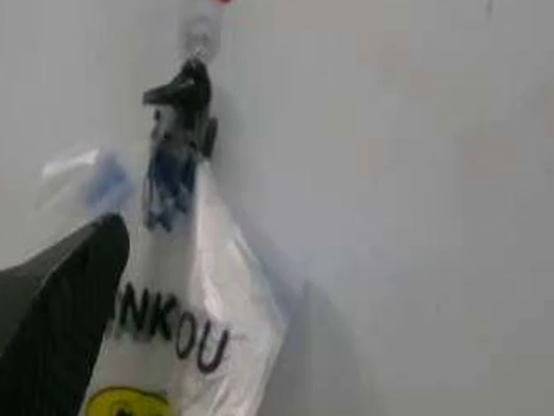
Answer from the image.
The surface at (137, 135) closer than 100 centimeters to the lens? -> yes
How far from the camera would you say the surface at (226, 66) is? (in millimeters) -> I'd say 518 millimeters.
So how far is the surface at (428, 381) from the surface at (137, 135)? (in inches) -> That's roughly 12.6 inches.
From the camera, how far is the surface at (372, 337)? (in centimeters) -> About 48.5 centimeters.
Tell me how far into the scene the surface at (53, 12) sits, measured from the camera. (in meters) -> 0.554 meters.
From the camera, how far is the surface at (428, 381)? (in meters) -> About 0.474 meters from the camera.
